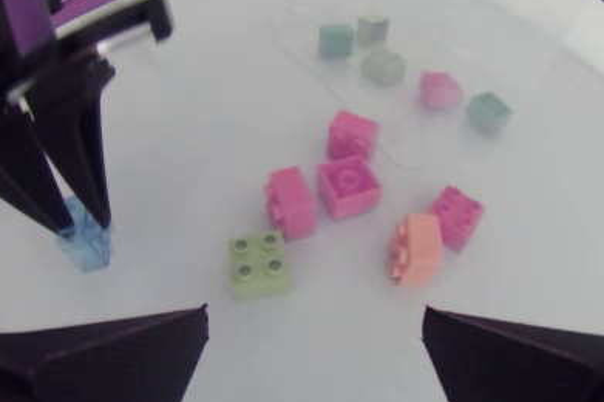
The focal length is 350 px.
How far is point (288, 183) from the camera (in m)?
0.20
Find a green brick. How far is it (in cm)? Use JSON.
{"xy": [263, 263], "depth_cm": 18.6}
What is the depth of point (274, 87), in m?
0.30
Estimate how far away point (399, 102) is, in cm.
30.0
